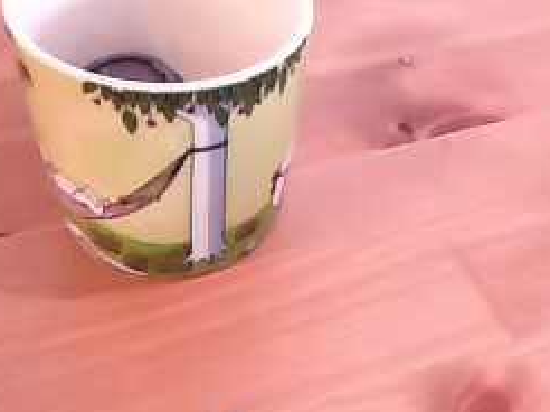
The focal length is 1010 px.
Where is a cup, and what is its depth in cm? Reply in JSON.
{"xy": [157, 27], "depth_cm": 32.1}
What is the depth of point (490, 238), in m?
0.344
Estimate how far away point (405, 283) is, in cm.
32.5
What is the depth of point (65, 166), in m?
0.282
